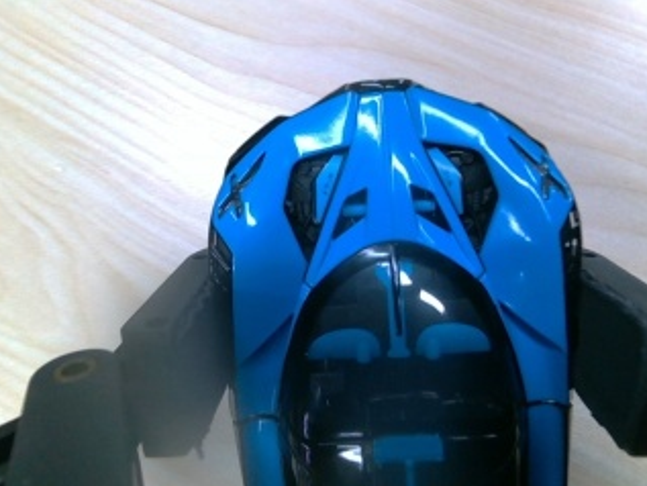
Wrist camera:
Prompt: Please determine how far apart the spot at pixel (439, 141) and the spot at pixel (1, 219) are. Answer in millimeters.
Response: Approx. 160 millimeters

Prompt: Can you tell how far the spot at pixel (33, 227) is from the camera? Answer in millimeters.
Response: Approx. 159 millimeters

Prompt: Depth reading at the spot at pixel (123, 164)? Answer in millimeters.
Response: Approx. 160 millimeters

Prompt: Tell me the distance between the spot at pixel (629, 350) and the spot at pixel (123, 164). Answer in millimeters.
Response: Approx. 157 millimeters

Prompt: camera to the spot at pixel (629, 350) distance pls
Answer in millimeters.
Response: Approx. 65 millimeters

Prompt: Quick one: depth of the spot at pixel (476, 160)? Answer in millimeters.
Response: Approx. 71 millimeters

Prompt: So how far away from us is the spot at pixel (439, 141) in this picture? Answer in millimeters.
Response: Approx. 71 millimeters

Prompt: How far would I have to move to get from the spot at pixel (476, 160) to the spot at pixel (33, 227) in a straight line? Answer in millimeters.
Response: Approx. 153 millimeters

